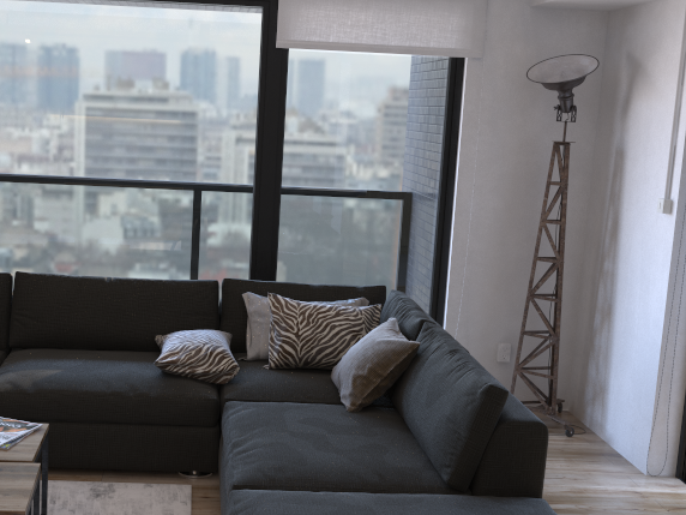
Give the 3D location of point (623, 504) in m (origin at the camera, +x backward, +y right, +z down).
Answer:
(-4.38, 1.12, 0.99)

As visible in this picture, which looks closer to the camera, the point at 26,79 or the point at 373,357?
the point at 373,357

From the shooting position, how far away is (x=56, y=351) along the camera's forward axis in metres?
4.71

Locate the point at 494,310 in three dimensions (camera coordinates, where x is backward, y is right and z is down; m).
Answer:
(-5.60, 0.78, 0.27)

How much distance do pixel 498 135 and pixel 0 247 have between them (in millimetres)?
2589

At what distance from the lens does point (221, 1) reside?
5.25 metres

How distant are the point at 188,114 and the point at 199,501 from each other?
212cm

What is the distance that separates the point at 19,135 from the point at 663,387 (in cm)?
325

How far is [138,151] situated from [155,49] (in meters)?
0.51

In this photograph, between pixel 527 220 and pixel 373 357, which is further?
pixel 527 220

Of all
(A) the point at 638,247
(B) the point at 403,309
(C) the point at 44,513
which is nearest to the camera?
(C) the point at 44,513

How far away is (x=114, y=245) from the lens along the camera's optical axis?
5370 millimetres

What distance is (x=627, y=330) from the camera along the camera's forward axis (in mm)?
5034

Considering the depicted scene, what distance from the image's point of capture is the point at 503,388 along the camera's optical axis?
132 inches

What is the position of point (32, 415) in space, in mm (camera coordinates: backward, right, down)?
(-4129, -1232, 631)

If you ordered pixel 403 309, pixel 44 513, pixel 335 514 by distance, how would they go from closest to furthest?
1. pixel 335 514
2. pixel 44 513
3. pixel 403 309

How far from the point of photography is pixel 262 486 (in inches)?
130

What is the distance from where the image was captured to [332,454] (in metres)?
3.54

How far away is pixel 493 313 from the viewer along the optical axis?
5607mm

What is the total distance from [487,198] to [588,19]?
100 cm

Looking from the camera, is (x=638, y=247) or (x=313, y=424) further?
(x=638, y=247)

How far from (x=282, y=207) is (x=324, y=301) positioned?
781 millimetres

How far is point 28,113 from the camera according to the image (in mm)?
5216
